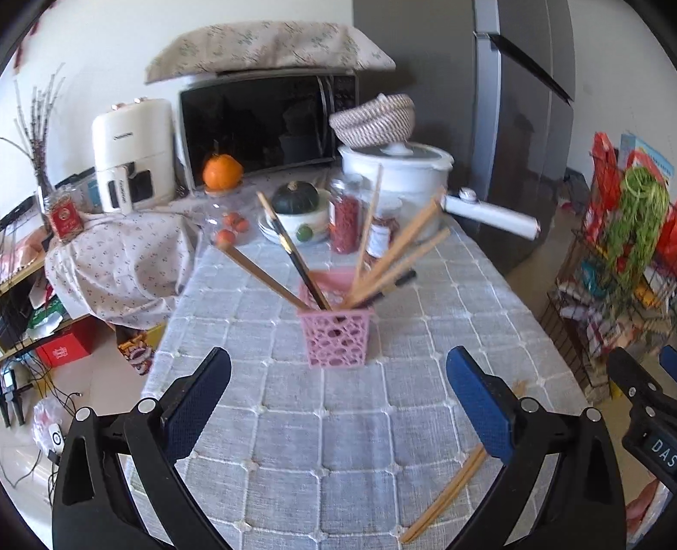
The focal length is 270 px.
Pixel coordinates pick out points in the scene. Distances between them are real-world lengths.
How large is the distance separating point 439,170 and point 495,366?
13.63 inches

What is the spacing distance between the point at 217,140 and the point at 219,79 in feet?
0.485

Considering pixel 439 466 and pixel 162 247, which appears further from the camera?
pixel 162 247

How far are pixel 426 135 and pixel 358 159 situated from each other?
1.189 ft

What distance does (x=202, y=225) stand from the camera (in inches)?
23.55

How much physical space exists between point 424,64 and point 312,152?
16.85 inches

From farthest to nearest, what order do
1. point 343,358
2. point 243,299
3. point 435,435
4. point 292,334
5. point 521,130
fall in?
point 521,130, point 243,299, point 292,334, point 343,358, point 435,435

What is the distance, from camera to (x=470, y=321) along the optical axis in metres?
0.367

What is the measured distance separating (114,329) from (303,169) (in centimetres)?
73.2

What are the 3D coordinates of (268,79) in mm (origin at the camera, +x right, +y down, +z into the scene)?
(-161, -450, 474)

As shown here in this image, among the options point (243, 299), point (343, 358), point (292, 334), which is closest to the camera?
point (343, 358)

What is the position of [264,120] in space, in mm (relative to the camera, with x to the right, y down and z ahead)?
(-175, -364, 531)

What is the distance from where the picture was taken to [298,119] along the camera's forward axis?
57.1 centimetres

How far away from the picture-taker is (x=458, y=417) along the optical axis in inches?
9.70

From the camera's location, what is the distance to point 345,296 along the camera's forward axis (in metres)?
0.307

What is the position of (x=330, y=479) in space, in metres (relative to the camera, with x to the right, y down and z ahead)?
(-0.008, 0.198, 0.202)

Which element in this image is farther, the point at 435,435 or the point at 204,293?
the point at 204,293

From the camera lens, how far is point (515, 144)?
0.534m

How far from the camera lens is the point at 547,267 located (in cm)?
100.5

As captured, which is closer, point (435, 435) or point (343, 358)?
point (435, 435)

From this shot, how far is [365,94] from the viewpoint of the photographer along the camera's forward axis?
32.01 inches

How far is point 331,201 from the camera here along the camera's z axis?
46.9 cm

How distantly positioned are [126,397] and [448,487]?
0.831 meters
